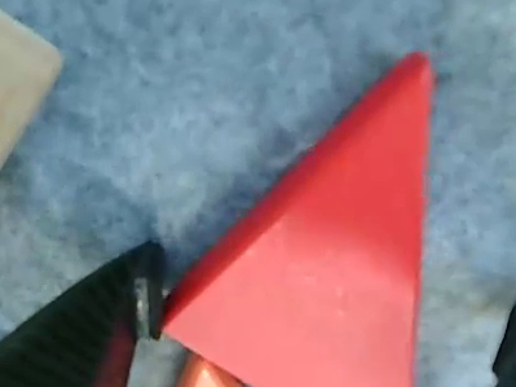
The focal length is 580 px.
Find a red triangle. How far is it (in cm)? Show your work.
Position in the image: (300, 303)
Edges: (213, 248), (419, 260)
Size in the image = √((419 - 213)² + (260 - 248)²) = 206 px
Real size ≈ 3.5 cm
Distance = focal length × real size / size in the image = 580 × 3.5 / 206 = 9.9 cm
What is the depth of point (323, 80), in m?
0.094
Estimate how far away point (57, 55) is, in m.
0.092
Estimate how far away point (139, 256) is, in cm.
10.5
